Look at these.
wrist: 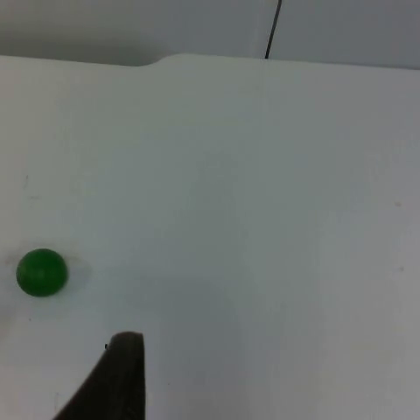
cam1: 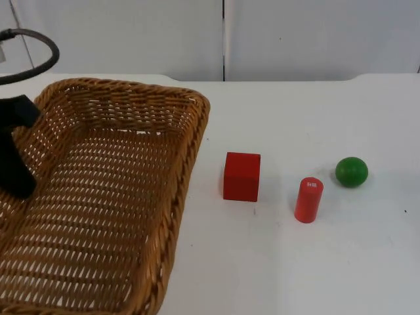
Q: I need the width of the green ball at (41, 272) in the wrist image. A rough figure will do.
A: 0.04 meters
